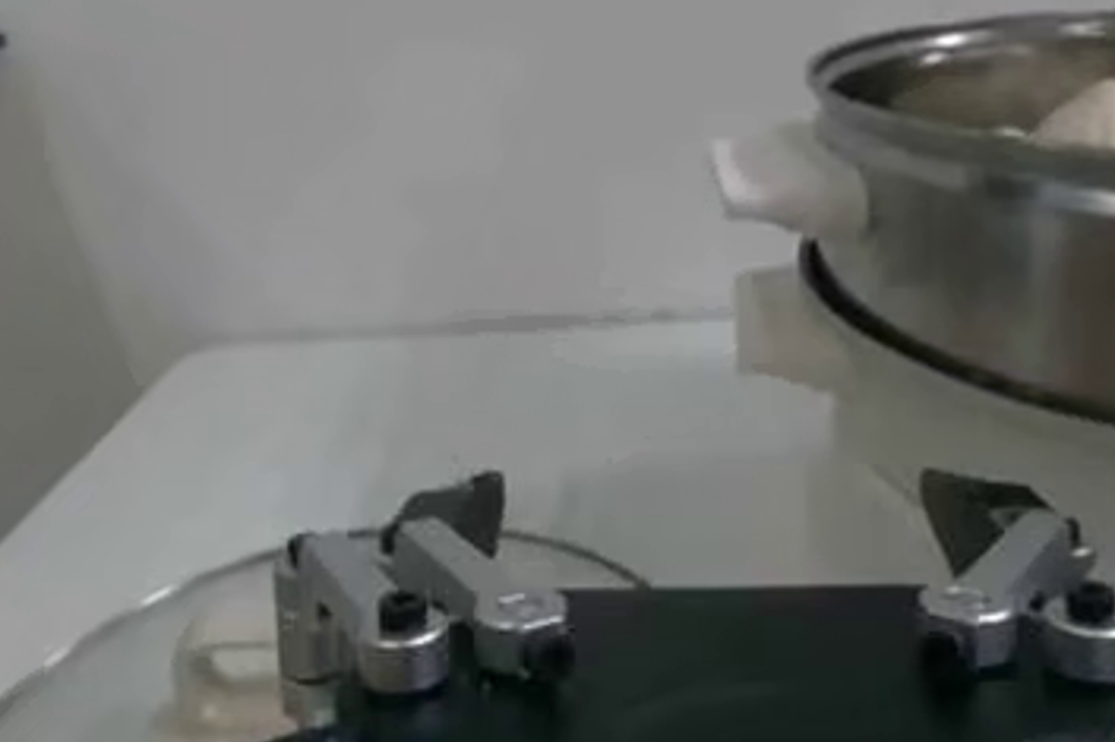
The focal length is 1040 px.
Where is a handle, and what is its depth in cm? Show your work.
Location: (788, 181)
Opposite edges: (718, 179), (860, 179)
Size in pixels = 860 - 718 = 142 px
Actual size ≈ 4.7 cm
Distance = focal length * actual size / size in pixels = 1040 * 4.7 / 142 = 34.4 cm
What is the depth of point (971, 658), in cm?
15.1
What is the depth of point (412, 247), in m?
0.703
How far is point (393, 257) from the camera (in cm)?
70.5
